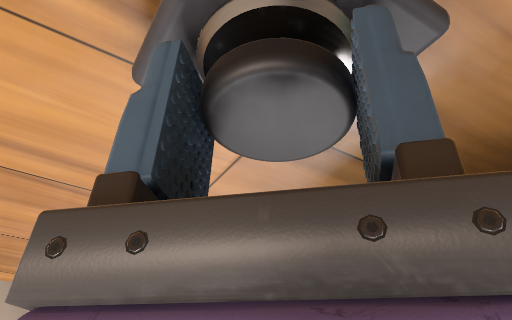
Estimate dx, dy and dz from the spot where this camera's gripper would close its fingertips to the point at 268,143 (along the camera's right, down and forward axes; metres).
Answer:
(-0.002, 0.025, 0.004)

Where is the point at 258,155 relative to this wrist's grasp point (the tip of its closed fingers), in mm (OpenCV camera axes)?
(-5, 29, 10)

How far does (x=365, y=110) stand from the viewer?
0.315 ft

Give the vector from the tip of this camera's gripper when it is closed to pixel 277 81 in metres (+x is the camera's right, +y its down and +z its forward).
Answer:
(0.000, 0.008, -0.021)

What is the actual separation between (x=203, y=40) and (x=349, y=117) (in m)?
0.056

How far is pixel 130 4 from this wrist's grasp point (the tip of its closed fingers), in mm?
67

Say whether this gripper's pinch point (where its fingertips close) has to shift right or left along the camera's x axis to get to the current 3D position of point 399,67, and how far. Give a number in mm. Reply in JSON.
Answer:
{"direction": "right", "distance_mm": 28}

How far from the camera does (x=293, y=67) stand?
103 mm

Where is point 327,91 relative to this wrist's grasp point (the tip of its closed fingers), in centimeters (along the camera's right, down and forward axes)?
(1.5, 1.1, -1.8)

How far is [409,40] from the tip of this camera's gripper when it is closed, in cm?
4.9

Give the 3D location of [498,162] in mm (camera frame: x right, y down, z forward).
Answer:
(152, 2, 232)

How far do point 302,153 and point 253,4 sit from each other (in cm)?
5.4

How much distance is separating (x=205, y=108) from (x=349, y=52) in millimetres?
53

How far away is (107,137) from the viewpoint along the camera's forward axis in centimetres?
22.1

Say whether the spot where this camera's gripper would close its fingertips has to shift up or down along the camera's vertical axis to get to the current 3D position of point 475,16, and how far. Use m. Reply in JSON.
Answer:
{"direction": "up", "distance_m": 0.026}

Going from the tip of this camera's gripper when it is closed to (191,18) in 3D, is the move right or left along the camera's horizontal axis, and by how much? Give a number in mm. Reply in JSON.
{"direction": "left", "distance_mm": 28}

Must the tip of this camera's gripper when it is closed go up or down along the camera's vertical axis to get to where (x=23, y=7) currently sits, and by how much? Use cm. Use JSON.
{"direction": "up", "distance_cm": 3.1}

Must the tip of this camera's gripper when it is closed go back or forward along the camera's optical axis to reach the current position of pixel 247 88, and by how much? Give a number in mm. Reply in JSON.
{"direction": "back", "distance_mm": 18}

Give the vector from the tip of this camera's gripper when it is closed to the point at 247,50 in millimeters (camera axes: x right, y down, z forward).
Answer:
(-9, 0, -22)

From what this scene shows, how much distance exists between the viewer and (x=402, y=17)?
12.2cm
